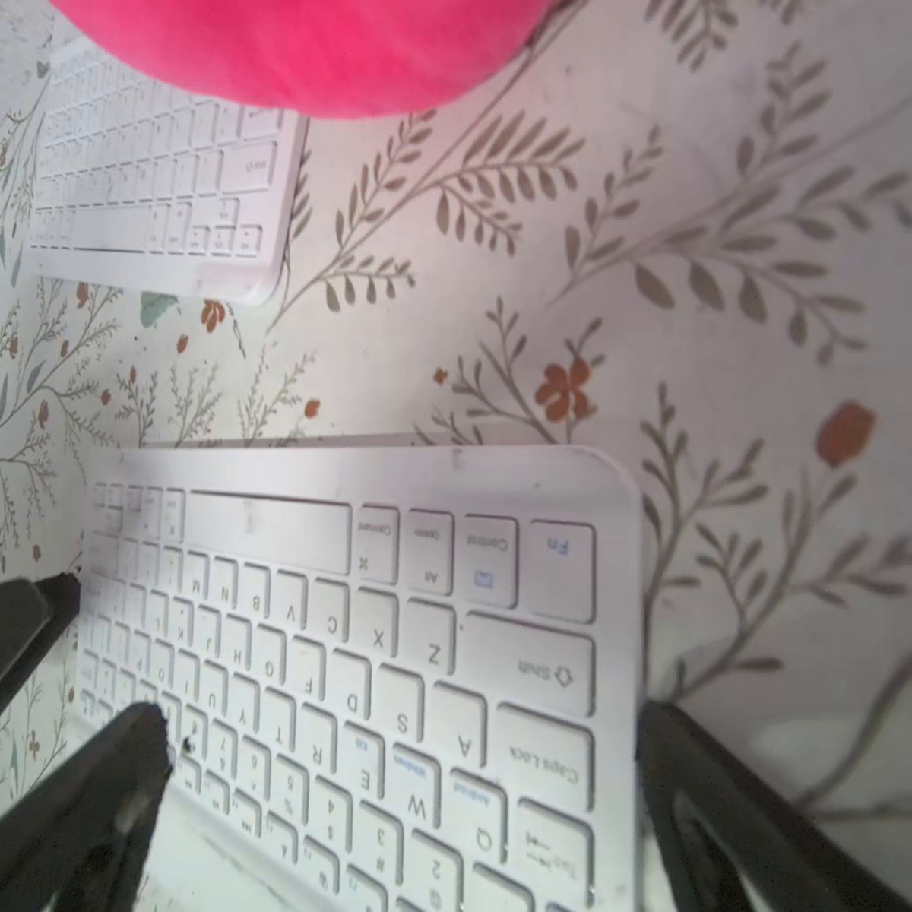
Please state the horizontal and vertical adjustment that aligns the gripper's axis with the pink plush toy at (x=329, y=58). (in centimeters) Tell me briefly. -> It's 1.7 cm to the left and 10.8 cm up.
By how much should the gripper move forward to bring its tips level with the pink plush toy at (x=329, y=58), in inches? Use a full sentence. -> The along-axis distance from the fingertips to the pink plush toy at (x=329, y=58) works out to 2.7 in.
